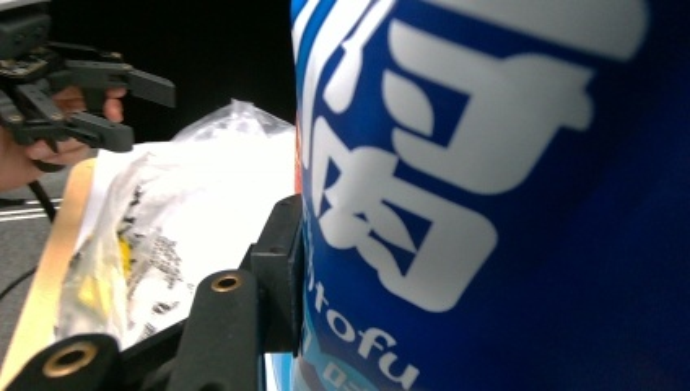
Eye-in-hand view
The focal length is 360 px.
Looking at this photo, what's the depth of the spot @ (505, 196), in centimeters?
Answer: approximately 4.6 cm
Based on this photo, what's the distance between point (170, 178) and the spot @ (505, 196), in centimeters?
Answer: approximately 38.4 cm
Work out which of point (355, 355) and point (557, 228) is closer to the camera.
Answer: point (557, 228)
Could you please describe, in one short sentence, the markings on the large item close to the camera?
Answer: It has large white characters and smaller light lettering on a blue background.
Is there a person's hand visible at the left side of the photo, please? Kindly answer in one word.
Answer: Yes
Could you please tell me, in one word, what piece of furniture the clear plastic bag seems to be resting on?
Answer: Table
